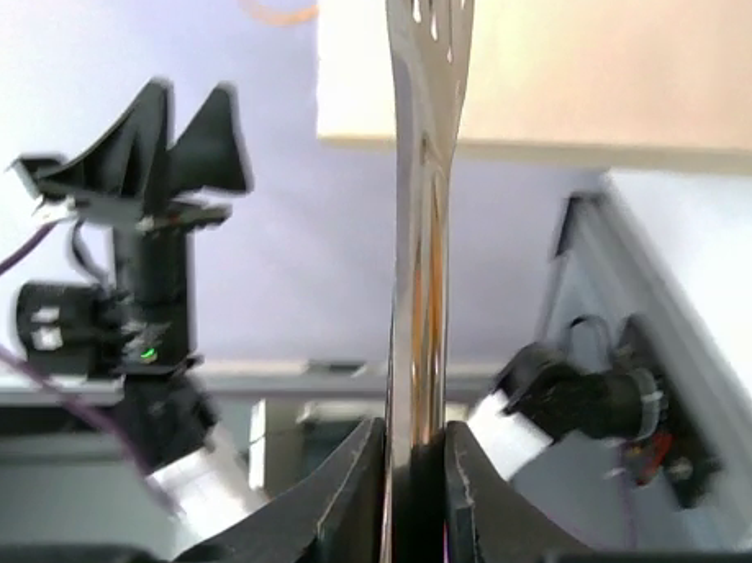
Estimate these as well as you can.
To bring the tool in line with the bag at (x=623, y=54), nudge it right.
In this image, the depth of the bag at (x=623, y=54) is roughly 0.333 m.
